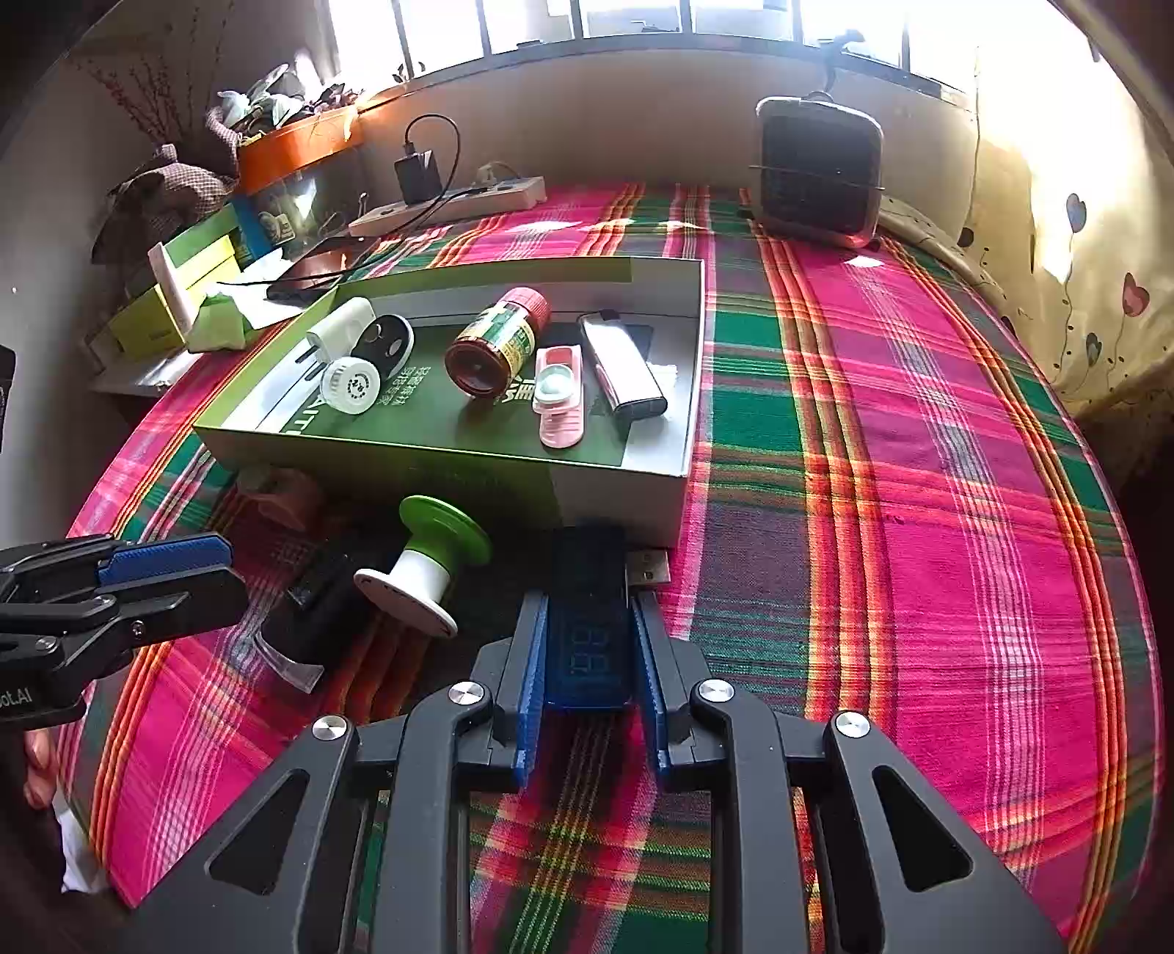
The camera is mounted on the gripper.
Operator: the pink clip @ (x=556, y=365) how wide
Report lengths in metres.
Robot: I'd estimate 0.018 metres.
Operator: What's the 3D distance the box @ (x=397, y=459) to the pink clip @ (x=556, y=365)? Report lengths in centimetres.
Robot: approx 7.1 centimetres
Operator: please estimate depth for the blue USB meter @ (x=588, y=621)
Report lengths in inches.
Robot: Depth: 4.5 inches.
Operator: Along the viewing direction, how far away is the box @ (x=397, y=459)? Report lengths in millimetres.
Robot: 139 millimetres, roughly.
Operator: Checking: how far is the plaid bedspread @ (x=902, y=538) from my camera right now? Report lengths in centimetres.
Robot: The plaid bedspread @ (x=902, y=538) sits about 13.2 centimetres away.
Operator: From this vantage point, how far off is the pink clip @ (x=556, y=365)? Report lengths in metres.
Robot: The depth is 0.171 metres.
